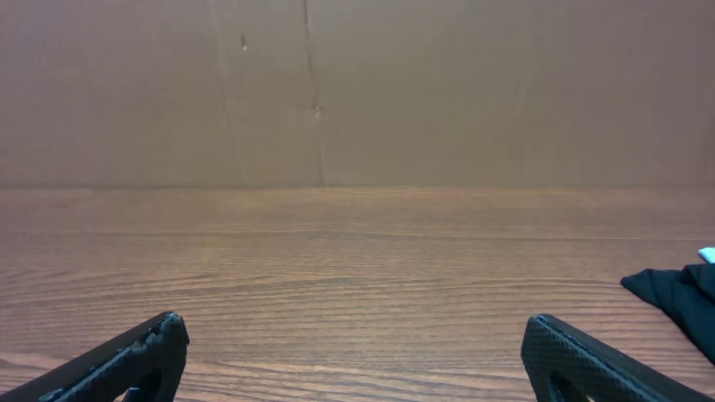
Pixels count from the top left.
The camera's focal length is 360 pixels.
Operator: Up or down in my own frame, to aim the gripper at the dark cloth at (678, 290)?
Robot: down
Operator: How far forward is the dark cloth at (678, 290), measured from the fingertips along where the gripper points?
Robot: ~20.2 cm
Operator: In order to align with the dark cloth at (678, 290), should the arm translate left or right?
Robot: right
